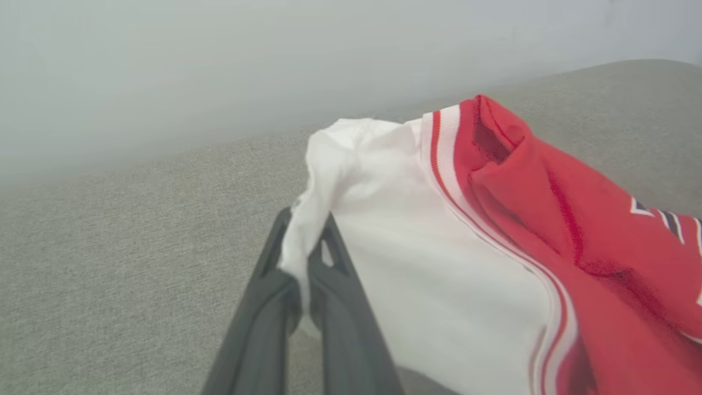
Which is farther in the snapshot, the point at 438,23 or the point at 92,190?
the point at 438,23

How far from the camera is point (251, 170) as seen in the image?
307 millimetres

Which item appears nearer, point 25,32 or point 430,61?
point 25,32

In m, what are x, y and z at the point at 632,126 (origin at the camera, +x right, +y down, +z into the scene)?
(0.279, -0.071, 0.388)

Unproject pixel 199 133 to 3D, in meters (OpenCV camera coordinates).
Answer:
(-0.209, -0.089, 0.502)

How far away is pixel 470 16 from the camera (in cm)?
54.1

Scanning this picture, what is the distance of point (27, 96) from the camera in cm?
38.7

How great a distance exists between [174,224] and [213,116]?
0.902ft

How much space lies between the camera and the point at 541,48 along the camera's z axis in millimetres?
640

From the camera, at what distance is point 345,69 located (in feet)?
1.713

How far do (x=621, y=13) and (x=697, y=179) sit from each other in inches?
18.22

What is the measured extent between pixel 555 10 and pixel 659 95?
22.7cm

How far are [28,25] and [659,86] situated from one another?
0.707 metres

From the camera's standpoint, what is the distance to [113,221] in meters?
0.259

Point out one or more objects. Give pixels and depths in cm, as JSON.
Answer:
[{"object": "pale wall", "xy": [138, 25], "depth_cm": 38.3}]

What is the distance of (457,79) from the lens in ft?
2.022

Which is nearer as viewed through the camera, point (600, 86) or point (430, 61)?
point (600, 86)

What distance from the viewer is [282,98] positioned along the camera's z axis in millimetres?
515
